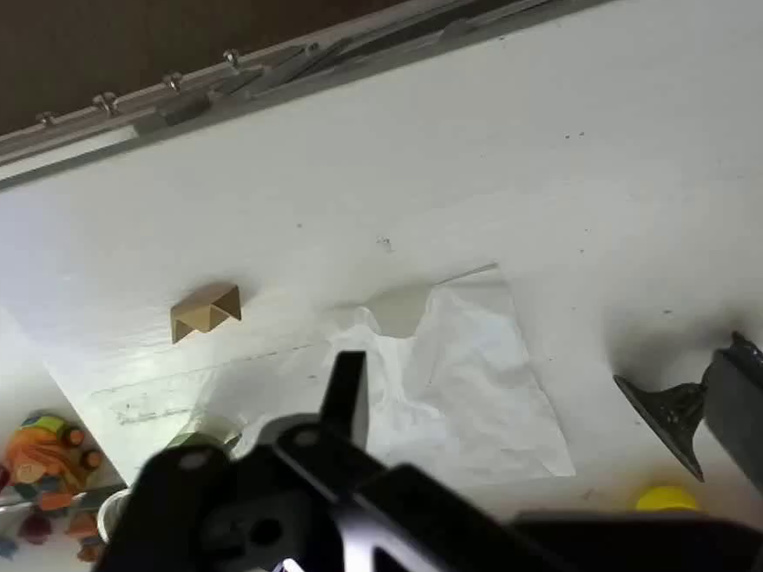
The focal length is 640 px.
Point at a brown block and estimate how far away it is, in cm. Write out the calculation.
Position in the image: (199, 313)
Edge pixels: (171, 321), (240, 299)
Size in pixels = √((240 − 171)² + (321 − 299)²) = 72 px
Actual size ≈ 5.7 cm
Depth = focal length × actual size ÷ size in pixels = 640 × 5.7 ÷ 72 = 50.7 cm
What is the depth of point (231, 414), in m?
0.562
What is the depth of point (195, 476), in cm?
10.2
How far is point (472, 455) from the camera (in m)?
0.554
